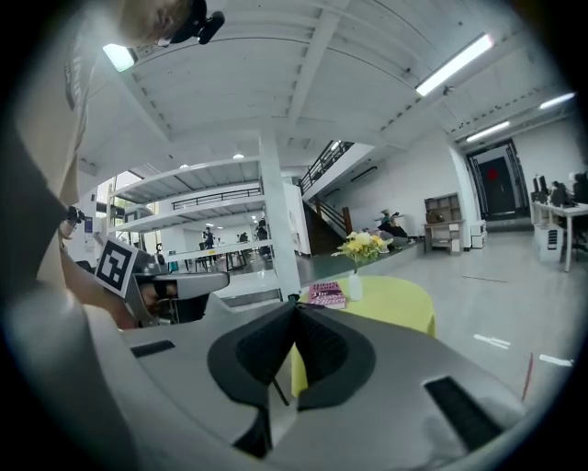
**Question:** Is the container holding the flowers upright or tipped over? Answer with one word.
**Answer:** Upright

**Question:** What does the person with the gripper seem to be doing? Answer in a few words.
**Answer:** Moving the gripper near a table

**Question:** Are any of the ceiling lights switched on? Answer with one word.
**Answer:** Yes

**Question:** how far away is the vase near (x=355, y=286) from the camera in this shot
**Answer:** 0.56 metres.

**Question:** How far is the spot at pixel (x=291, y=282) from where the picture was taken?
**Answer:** 1.78 metres.

